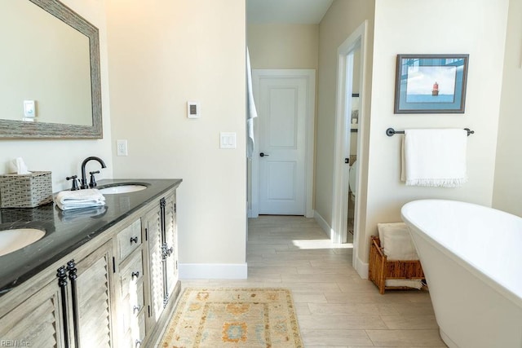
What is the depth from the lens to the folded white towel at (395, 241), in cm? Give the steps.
Edge pixels: (377, 224), (418, 259)
True size parallel to the image plane ≈ 40.8 cm
Apparent size = √((418 - 377)² + (259 - 224)²) = 54 px
Focal length ≈ 280 px
Distance from the camera = focal length × true size / apparent size = 280 × 40.8 / 54 = 211.6 cm
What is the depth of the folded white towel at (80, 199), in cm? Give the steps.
Edge pixels: (54, 202), (104, 197)
True size parallel to the image plane ≈ 21.8 cm
Apparent size = √((104 - 54)² + (202 - 197)²) = 50 px
Distance from the camera = focal length × true size / apparent size = 280 × 21.8 / 50 = 122.1 cm
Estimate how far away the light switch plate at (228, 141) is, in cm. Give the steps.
Edge pixels: (227, 132), (227, 148)
True size parallel to the image plane ≈ 13.4 cm
Apparent size = 148 - 132 = 16 px
Distance from the camera = focal length × true size / apparent size = 280 × 13.4 / 16 = 234.5 cm
